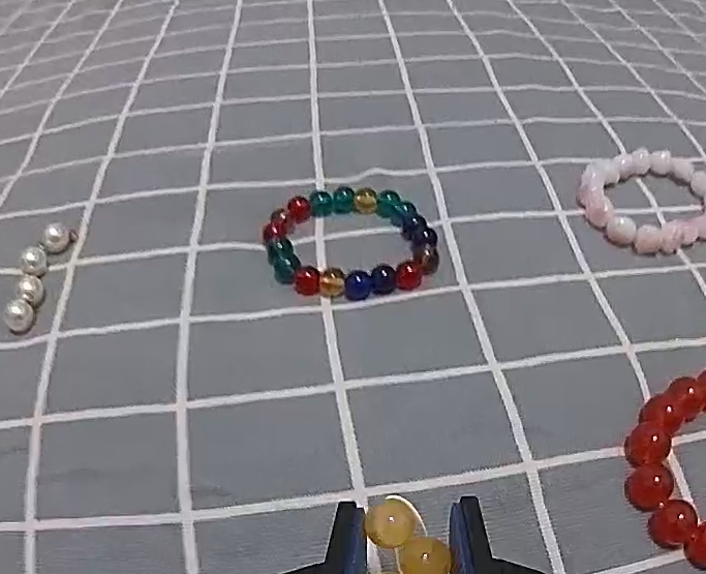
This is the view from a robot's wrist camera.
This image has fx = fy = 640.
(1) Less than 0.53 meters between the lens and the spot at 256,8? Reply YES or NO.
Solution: YES
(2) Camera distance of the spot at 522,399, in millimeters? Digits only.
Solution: 194
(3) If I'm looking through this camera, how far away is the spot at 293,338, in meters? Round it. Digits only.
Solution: 0.21
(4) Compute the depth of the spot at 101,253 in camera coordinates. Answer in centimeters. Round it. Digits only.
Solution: 24
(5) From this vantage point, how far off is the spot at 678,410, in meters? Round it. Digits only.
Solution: 0.18
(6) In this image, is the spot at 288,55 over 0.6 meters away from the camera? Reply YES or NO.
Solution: NO
